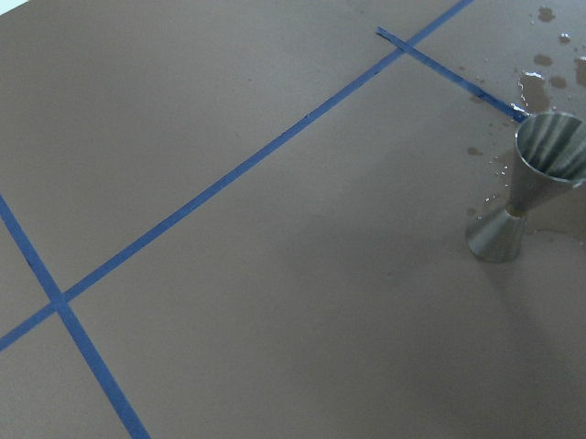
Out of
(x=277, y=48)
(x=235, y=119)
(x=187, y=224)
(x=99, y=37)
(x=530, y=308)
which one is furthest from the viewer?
(x=99, y=37)

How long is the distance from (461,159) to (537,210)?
0.243 feet

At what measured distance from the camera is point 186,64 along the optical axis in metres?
0.454

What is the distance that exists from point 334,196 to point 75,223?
0.227 metres

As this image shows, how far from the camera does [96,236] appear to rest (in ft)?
1.194

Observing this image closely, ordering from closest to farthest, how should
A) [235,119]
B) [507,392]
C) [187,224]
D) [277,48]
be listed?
1. [507,392]
2. [187,224]
3. [235,119]
4. [277,48]

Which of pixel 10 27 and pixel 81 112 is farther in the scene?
pixel 10 27

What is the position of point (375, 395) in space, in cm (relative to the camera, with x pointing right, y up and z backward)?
(5.6, -11.8, -29.0)

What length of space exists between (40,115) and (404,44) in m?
0.382

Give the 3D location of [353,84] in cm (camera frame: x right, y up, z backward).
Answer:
(6.0, 13.6, -42.2)

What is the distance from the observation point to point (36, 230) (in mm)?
371

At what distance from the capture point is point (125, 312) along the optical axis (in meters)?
0.330

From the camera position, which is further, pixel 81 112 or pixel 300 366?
pixel 81 112

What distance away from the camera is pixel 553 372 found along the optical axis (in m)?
0.288

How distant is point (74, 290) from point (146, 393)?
106 mm

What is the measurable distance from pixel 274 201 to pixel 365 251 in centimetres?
8.9

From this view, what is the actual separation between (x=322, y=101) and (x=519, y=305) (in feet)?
0.813

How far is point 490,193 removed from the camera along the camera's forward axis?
1.163 feet

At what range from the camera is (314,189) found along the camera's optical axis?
0.369 meters

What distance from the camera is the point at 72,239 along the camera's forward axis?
0.364 metres

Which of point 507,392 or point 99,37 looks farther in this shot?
point 99,37

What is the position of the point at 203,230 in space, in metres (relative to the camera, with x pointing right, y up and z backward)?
(-0.076, -0.007, -0.359)

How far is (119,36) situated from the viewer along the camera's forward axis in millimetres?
484
